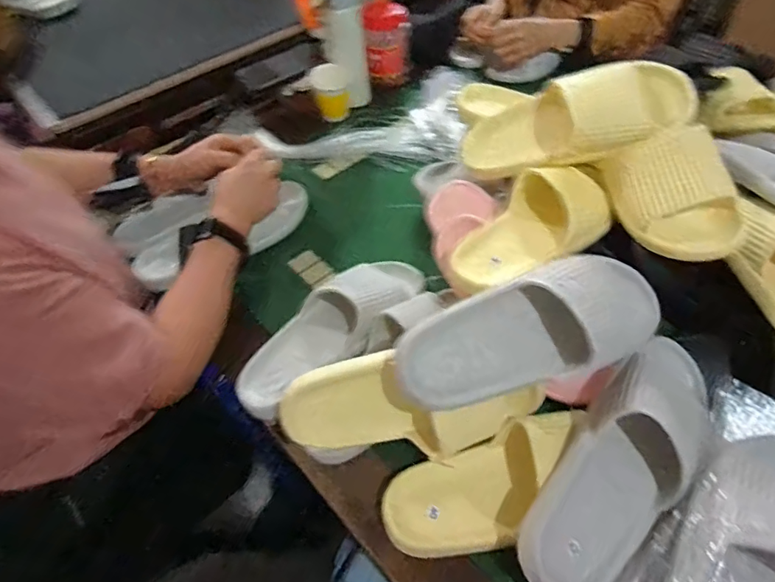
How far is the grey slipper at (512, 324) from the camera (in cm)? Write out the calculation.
Edge pixels: (394, 367), (656, 295)
Actual size across the view ≈ 26.1 cm
Apparent size = sqrt((656 - 394)^2 + (367 - 295)^2) = 272 px
Focal length ≈ 500 px
Depth = focal length * actual size / apparent size = 500 * 26.1 / 272 = 48.0 cm
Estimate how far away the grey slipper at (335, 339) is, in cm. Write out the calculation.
Edge pixels: (397, 261), (248, 413)
Actual size across the view ≈ 26.3 cm
Apparent size = sqrt((397 - 248)^2 + (413 - 261)^2) = 213 px
Depth = focal length * actual size / apparent size = 500 * 26.3 / 213 = 61.7 cm
